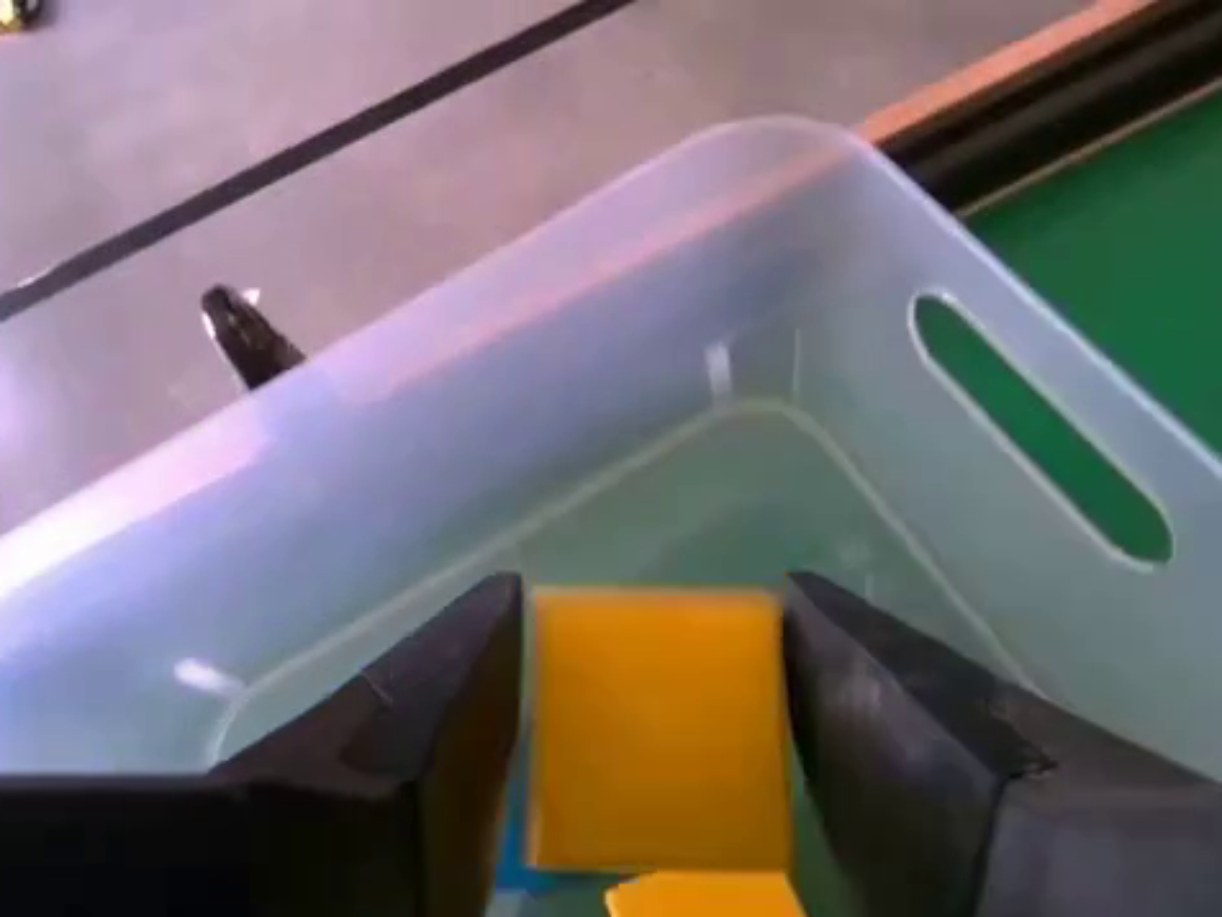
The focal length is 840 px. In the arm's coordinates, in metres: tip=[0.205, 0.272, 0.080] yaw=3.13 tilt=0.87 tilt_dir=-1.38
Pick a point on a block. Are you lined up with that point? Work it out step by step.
Block: pixel (650, 712)
Where the gripper would land, going straight down: (660, 614)
Error right in the image: about 0.000 m
Error up in the image: about -0.016 m
Image right, in the arm's axes = (cos(yaw), sin(yaw)) = (cos(3.13), sin(3.13)) = (-1.000, 0.012)
Image up, in the arm's axes = (-sin(yaw), cos(yaw)) = (-0.012, -1.000)
Move = error right * image right + error up * image up = 0.000 * (-1.000, 0.012) + (-0.016) * (-0.012, -1.000) = (0.000, 0.016) m
New position = tip + move = (0.205, 0.272) + (0.000, 0.016) = (0.205, 0.288) m
Distance to move = sqrt(0.000^2 + 0.016^2) = 0.016 m
Lined up (within 0.02 m)? 0.016 < 0.02, so yes
